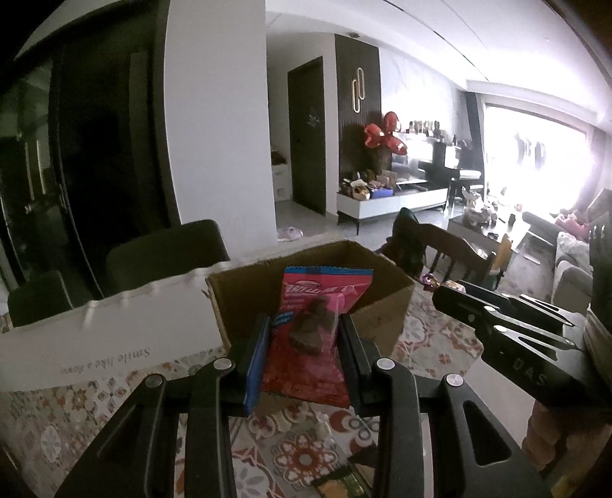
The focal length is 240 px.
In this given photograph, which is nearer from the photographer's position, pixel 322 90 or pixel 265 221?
pixel 265 221

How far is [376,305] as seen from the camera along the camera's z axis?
0.796 ft

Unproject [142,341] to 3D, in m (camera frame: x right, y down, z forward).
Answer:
(-0.324, 0.164, 0.372)

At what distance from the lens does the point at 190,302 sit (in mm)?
484

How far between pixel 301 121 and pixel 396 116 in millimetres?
1312

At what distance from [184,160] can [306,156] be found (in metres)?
2.242

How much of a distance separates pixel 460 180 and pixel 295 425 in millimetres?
4059

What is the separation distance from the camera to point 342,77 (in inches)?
77.14

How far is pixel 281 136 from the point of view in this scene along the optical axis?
11.262ft

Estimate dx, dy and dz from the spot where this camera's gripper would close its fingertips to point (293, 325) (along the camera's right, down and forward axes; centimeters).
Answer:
(-0.4, -0.2, -1.4)

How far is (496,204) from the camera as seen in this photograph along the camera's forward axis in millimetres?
2060

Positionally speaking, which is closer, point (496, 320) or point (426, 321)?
point (496, 320)

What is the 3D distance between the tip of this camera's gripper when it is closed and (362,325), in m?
0.137

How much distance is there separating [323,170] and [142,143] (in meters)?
2.202

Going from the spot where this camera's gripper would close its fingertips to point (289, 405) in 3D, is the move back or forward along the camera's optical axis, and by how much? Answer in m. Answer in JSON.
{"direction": "forward", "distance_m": 0.145}

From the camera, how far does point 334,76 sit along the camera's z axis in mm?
1969

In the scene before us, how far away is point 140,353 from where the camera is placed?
0.346 metres

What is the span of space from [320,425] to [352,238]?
7.425 feet

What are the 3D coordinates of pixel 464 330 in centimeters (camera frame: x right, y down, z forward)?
(32.0, 13.8, 37.3)

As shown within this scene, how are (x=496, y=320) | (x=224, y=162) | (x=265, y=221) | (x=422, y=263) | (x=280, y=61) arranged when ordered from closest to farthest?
1. (x=496, y=320)
2. (x=422, y=263)
3. (x=224, y=162)
4. (x=265, y=221)
5. (x=280, y=61)

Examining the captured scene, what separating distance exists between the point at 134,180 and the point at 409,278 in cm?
151.8

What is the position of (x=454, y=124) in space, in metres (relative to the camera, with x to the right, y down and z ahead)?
(2.730, -2.451, 3.058)

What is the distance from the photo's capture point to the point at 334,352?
110 millimetres

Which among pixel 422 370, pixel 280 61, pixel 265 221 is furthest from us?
pixel 280 61

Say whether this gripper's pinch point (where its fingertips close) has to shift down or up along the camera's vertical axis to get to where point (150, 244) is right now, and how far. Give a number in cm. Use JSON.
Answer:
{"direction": "up", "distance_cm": 7.9}

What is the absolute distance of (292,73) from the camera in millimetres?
2604

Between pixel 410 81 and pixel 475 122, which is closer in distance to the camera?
pixel 410 81
